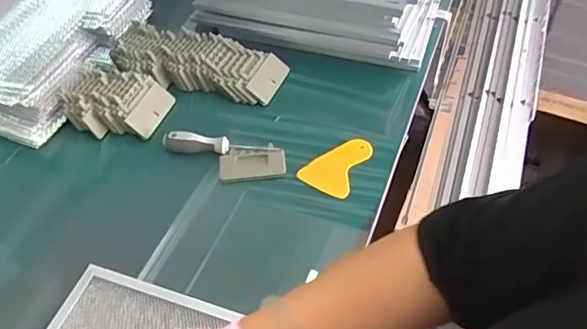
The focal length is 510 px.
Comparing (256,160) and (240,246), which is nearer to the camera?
(256,160)

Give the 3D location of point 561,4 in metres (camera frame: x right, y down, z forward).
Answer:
(0.721, -0.431, 1.369)

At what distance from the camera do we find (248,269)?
3.532ft

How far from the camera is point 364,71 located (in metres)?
0.800

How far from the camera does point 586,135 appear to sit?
1165 mm

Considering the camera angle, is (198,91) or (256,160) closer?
(256,160)

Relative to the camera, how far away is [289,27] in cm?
76.9

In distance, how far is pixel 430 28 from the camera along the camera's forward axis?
0.812 m

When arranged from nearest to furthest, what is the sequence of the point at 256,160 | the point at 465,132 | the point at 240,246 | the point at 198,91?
the point at 256,160
the point at 198,91
the point at 465,132
the point at 240,246

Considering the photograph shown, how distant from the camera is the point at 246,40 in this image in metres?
0.837

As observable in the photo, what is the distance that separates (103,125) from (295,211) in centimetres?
48.3

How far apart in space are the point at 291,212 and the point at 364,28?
0.472m

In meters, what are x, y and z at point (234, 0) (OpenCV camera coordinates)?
(-0.089, -0.246, 0.762)

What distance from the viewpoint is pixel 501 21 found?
1.090 metres

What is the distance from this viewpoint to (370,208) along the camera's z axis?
1.052m

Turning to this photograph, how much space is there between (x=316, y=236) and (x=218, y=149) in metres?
0.461

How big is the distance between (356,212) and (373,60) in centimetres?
38.4

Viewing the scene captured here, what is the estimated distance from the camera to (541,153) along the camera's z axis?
120.7 centimetres

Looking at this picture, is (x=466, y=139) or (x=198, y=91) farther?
(x=466, y=139)

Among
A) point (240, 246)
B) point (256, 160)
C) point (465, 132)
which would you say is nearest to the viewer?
point (256, 160)

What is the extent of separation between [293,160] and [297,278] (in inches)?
10.27

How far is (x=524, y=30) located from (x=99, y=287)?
0.945 metres

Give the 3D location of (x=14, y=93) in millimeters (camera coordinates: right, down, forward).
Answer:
(-359, -92, 654)
